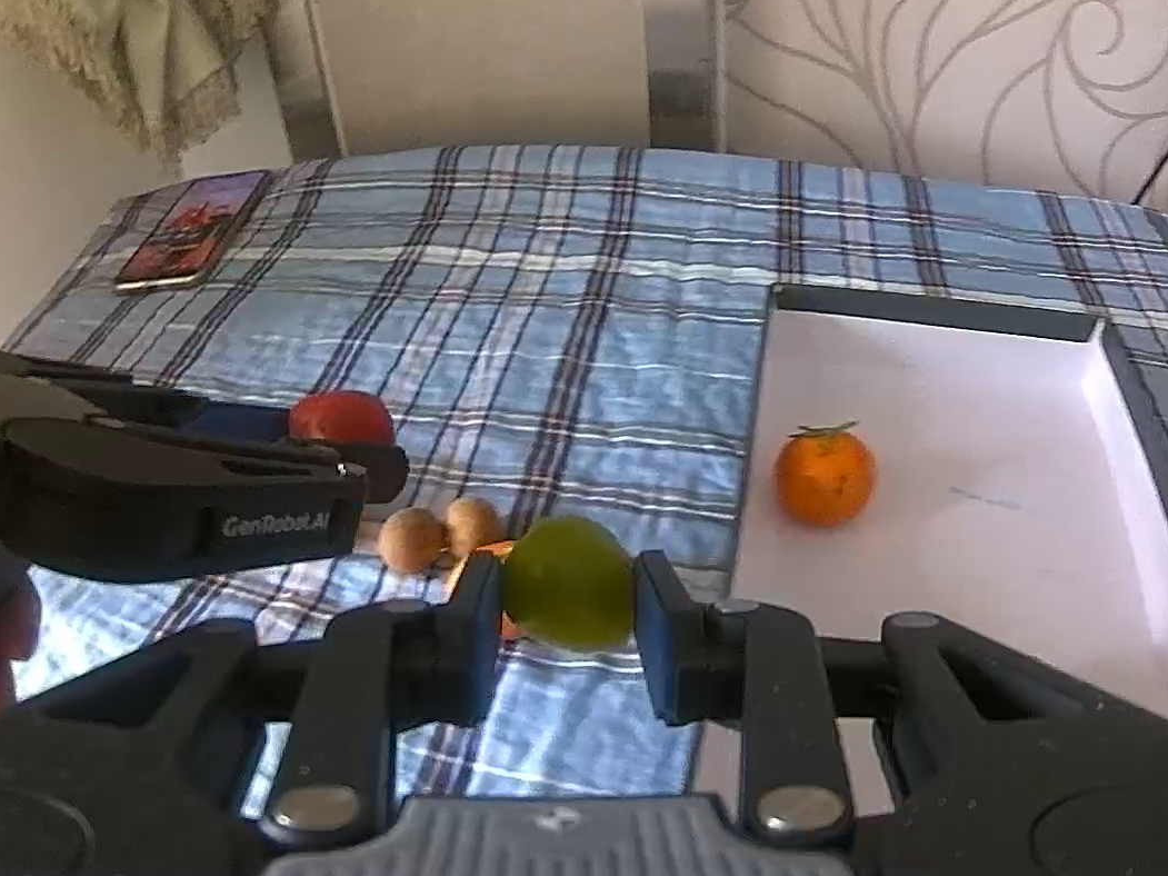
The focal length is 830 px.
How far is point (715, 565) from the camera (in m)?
0.30
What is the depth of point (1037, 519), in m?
0.29
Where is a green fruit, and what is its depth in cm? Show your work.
Pixel: (569, 576)
Edge pixels: (567, 516), (567, 647)
Apparent size = 647 - 516 = 131 px
Actual size ≈ 2.3 cm
Distance from the camera = focal length × actual size / apparent size = 830 × 2.3 / 131 = 14.6 cm
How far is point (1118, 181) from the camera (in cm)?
58.1
